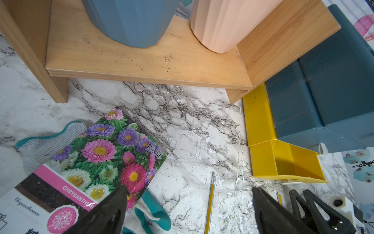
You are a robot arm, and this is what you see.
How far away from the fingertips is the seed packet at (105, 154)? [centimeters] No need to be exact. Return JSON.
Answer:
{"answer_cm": 14}
